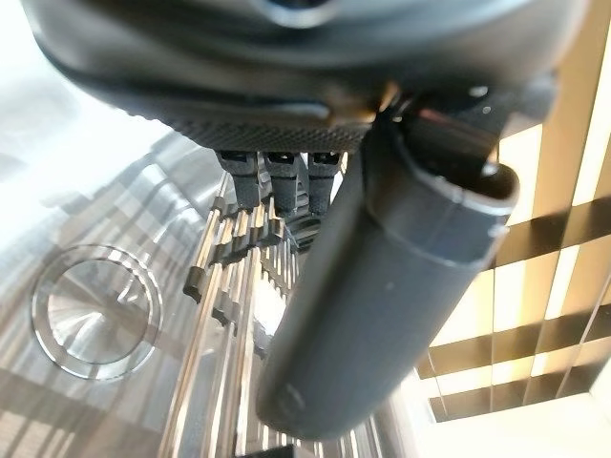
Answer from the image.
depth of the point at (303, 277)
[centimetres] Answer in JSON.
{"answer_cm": 7.5}
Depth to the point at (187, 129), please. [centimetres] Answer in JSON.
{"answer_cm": 7.0}
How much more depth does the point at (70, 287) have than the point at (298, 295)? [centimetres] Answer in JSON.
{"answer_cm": 18.6}
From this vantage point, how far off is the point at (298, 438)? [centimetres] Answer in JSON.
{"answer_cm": 8.3}
